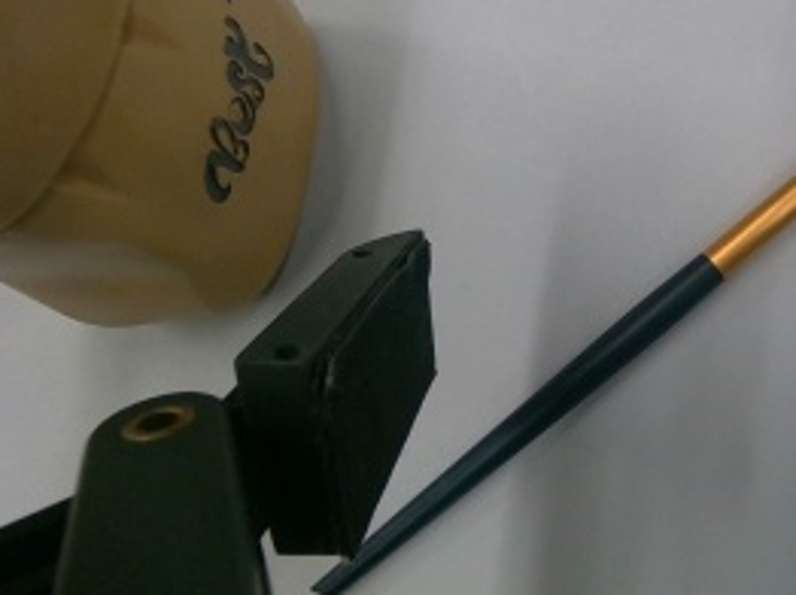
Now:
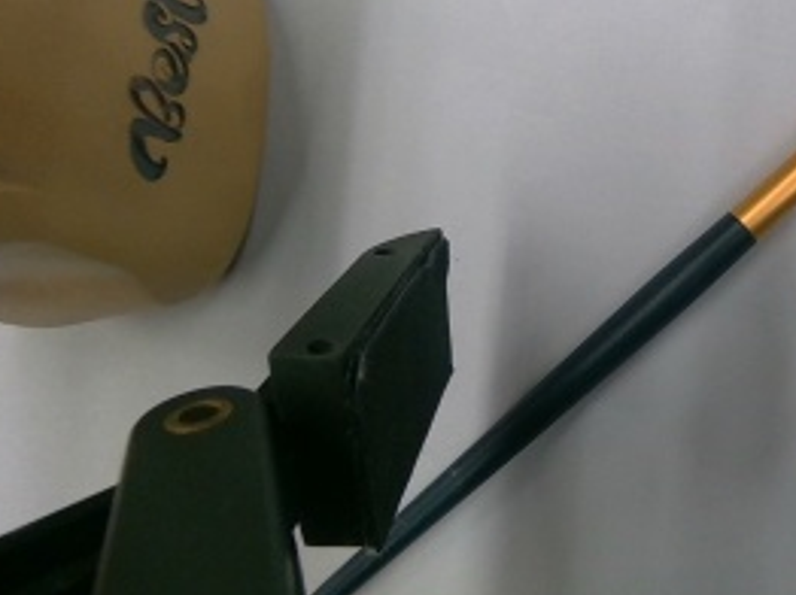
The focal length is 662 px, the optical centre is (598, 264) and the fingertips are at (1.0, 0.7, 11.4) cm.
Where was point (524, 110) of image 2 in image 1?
[530, 162]
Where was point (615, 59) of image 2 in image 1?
[609, 120]
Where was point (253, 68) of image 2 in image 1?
[305, 116]
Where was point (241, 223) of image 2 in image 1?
[282, 247]
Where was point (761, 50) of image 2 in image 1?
[733, 116]
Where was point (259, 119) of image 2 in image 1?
[307, 160]
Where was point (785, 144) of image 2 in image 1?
[752, 196]
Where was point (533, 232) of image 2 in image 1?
[535, 265]
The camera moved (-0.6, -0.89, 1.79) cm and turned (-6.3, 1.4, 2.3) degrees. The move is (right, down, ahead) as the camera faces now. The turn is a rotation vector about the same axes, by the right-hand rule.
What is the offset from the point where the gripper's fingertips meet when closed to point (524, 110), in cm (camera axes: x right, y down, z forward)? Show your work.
Match in image 1: (530, 162)
Lens distortion: small
With the camera's turn undone = (530, 162) rotated by (6.3, -1.4, -2.3) degrees = (506, 89)
Shift in y = 89 - 110 = -21 px
Pixels from centre = 89 - 264 = -175 px
Depth = (focal length * move down - pixels from centre * move ahead) / shift = (662 * (-0.89) - (-175) * 1.79) / (-21) = (-589.18 - (-313.25)) / (-21) = -275.93 / (-21) = 13.1 cm
Right of the camera = (x - centre x) * depth / focal length = (524 - 598) * 13.1 / 662 = -1.5 cm
Down from the camera = (y - centre y) * depth / focal length = (110 - 264) * 13.1 / 662 = -3.0 cm
From the fingertips = (right, down, depth) - fingertips = (-1.5, -3.0, 13.1) - (1.0, 0.7, 11.4) = (-2.5, -3.7, 1.7) cm
Between the fingers? no
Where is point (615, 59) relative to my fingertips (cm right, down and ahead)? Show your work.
Match in image 1: (609, 120)
Lens distortion: small
With the camera's turn undone = (609, 120) rotated by (6.3, -1.4, -2.3) degrees = (585, 42)
Shift in x = 585 - 615 = -30 px
Pixels from centre = 585 - 598 = -13 px
Depth = (focal length * move right - pixels from centre * move ahead) / shift = (662 * (-0.6) - (-13) * 1.79) / (-30) = (-397.2 - (-23.27)) / (-30) = -373.93 / (-30) = 12.5 cm
Right of the camera = (x - centre x) * depth / focal length = (615 - 598) * 12.5 / 662 = 0.3 cm
Down from the camera = (y - centre y) * depth / focal length = (59 - 264) * 12.5 / 662 = -3.9 cm
From the fingertips = (right, down, depth) - fingertips = (0.3, -3.9, 12.5) - (1.0, 0.7, 11.4) = (-0.7, -4.6, 1.1) cm
Between the fingers? no
